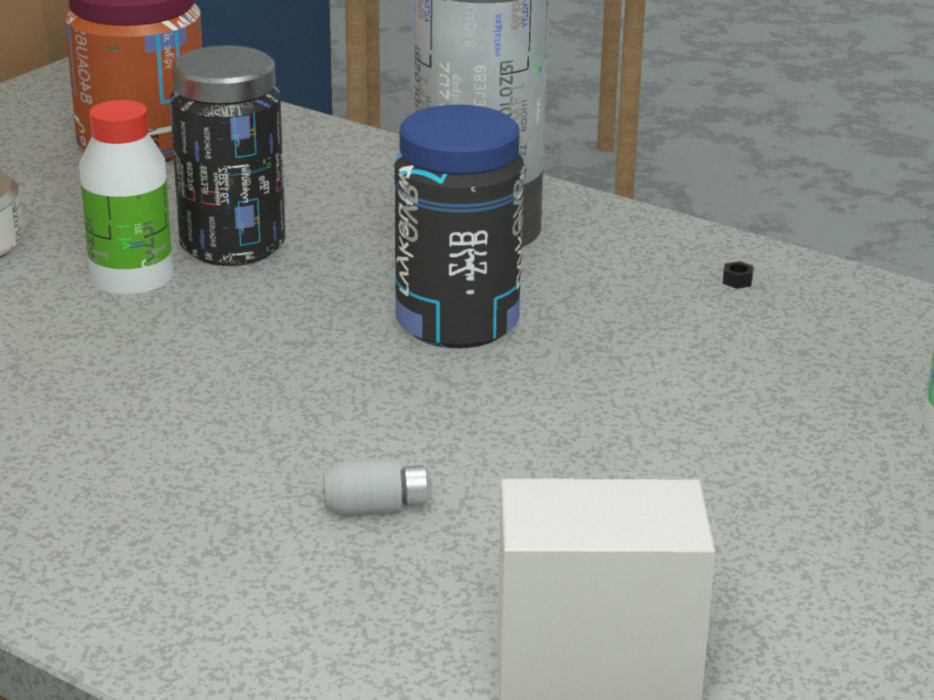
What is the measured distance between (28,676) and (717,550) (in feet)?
0.977

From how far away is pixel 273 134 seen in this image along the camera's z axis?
104.3cm

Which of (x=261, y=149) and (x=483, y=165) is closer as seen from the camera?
(x=483, y=165)

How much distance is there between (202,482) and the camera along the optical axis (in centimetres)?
87.3

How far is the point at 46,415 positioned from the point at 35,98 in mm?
428

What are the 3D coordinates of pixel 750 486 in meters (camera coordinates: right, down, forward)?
(0.131, 0.063, 0.877)

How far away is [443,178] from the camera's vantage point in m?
0.940

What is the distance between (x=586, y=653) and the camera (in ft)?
2.352

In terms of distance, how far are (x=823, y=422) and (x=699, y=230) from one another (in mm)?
223

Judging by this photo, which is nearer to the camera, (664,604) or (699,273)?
(664,604)

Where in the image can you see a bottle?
(125, 201)

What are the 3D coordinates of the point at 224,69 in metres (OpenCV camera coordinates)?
(-0.131, -0.152, 1.026)

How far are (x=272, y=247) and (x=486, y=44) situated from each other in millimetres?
168

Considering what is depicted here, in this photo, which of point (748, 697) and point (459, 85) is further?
point (459, 85)

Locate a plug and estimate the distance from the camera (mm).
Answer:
[375,487], 837 mm

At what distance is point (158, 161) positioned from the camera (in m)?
1.019

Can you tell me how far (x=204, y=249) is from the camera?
1.061 metres

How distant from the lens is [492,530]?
84.2 cm

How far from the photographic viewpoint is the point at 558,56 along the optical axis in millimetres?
3455
